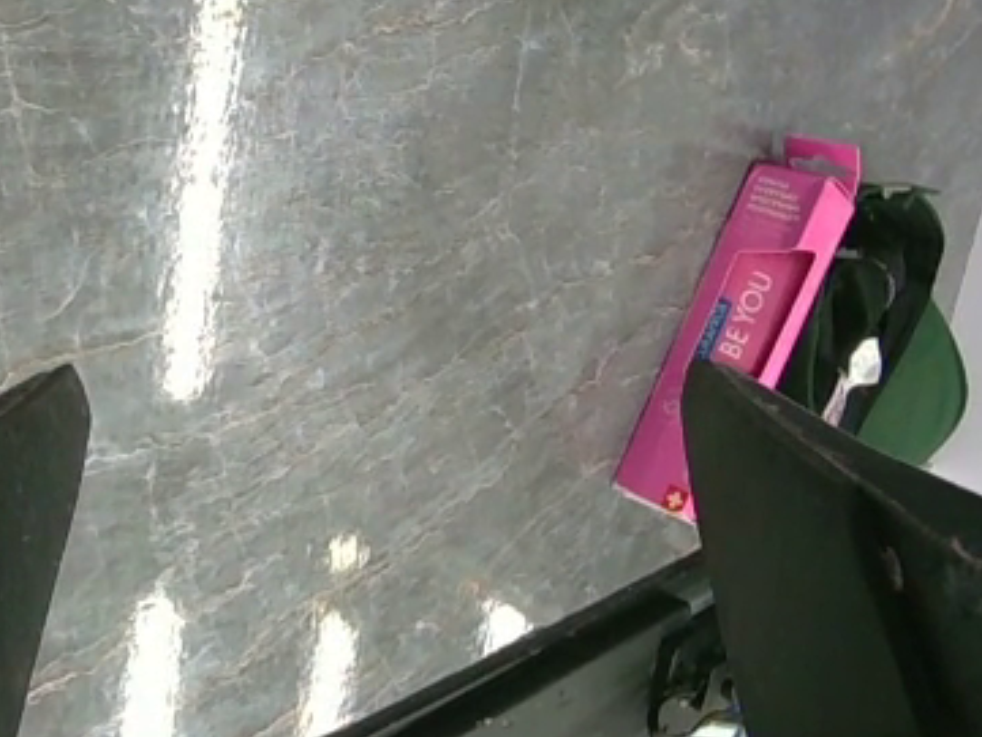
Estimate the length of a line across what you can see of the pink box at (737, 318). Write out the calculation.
Physical span: about 4.6 cm
Endpoints: (694, 299), (794, 343)
Span in the image = sqrt((794 - 694)^2 + (343 - 299)^2) = 109 px
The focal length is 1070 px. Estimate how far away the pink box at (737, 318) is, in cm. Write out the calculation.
Distance from the camera = focal length * physical span / span in the image = 1070 * 4.6 / 109 = 45.2 cm
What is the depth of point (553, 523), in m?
0.445
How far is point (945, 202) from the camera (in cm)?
69.4
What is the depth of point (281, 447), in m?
0.318
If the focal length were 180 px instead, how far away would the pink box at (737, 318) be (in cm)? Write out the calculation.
Distance from the camera = focal length * physical span / span in the image = 180 * 4.6 / 109 = 7.6 cm
